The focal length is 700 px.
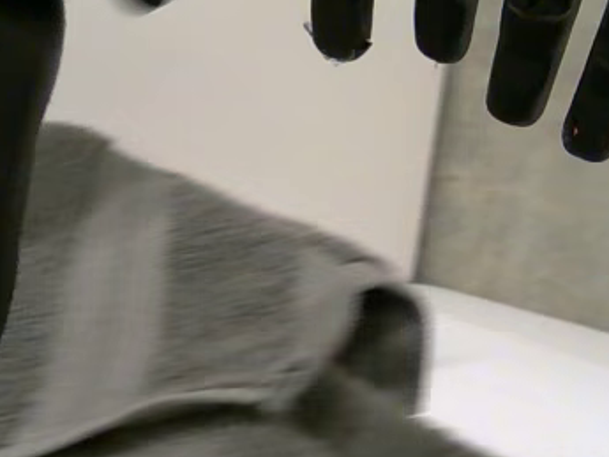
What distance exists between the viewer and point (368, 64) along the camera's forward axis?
2.629ft

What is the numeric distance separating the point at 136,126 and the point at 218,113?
85 millimetres

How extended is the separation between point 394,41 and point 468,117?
13.2cm

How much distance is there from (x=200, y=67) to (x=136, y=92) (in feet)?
0.225

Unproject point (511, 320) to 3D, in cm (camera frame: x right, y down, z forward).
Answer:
(22.0, 9.8, 73.3)

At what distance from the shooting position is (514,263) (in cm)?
80.5

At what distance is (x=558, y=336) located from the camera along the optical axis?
67.8 cm

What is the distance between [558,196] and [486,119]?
13.7cm

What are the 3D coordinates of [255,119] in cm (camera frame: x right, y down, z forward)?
(-5.0, -10.9, 71.8)

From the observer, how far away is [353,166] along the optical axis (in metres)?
0.810

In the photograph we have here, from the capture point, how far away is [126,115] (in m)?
0.633

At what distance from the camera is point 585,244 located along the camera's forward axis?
74.0 cm

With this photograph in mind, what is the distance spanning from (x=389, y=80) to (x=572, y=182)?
0.777ft

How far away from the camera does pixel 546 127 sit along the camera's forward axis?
782 millimetres

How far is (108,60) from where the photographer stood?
2.022ft

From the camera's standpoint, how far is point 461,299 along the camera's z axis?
821mm

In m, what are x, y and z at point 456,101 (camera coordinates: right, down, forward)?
(0.188, -0.155, 0.878)
